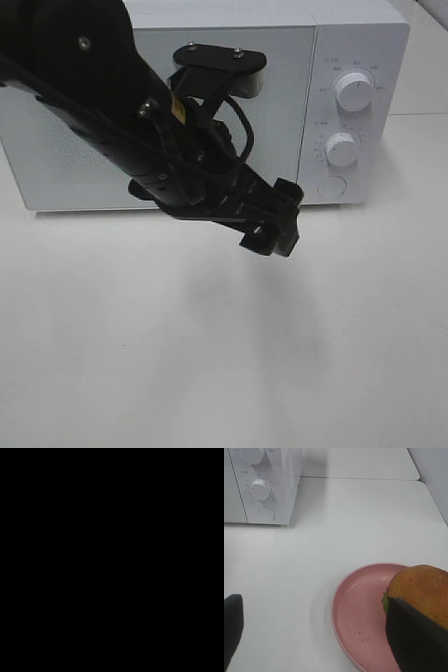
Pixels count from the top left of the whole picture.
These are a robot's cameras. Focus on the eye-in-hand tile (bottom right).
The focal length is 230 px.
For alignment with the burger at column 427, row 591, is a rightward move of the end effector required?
Yes
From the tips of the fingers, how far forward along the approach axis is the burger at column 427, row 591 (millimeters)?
Close to 154 mm.
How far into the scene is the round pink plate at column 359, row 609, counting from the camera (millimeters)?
Estimated at 384 mm.
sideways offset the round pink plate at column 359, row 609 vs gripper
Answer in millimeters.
Best guess: 74 mm right.
